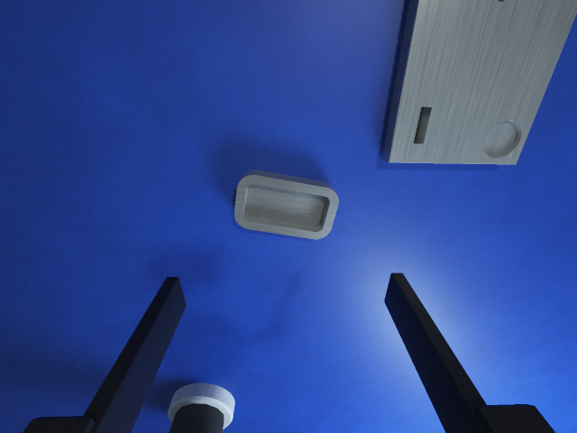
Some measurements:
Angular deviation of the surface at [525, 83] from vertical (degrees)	90
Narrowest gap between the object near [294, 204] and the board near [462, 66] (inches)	2
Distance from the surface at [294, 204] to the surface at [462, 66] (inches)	6
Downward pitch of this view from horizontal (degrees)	65
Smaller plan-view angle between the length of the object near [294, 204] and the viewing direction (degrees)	76
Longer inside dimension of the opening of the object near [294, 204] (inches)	3
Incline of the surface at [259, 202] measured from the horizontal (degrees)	0
